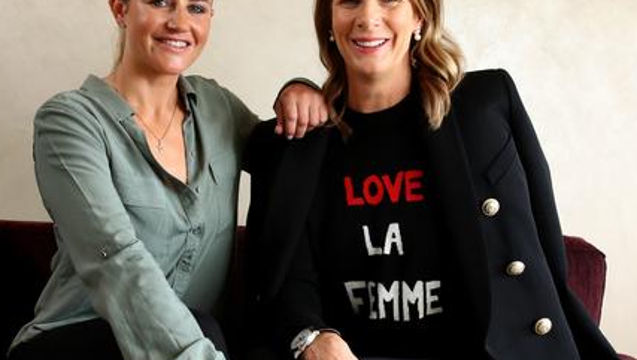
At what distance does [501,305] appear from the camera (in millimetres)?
1502

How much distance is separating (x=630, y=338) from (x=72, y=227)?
1.80 meters

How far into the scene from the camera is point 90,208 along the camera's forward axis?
143cm

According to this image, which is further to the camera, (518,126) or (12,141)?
(12,141)

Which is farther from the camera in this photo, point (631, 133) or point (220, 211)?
point (631, 133)

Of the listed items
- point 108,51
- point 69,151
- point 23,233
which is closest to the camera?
point 69,151

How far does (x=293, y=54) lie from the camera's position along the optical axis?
2290 mm

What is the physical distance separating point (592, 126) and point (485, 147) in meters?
0.93

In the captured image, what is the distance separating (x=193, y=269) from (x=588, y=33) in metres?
1.36

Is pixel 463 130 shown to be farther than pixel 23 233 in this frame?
No

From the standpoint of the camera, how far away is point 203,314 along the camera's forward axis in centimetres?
152

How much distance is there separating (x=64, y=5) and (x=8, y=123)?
0.37m

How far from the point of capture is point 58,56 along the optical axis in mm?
2268

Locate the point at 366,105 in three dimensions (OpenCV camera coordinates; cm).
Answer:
(10, -15, 167)

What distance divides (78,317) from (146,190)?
289mm

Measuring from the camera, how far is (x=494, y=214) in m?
1.54

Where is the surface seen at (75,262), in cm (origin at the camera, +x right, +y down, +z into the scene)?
(-44, 15, 146)

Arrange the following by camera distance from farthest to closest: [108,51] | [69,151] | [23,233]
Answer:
[108,51] > [23,233] > [69,151]

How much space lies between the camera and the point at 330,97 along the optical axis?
5.61 ft

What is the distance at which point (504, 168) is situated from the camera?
1563mm

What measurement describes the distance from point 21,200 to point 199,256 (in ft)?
3.05

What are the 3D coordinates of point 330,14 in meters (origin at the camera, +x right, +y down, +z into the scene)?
(0.02, -0.35, 1.71)

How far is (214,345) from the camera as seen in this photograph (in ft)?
4.56
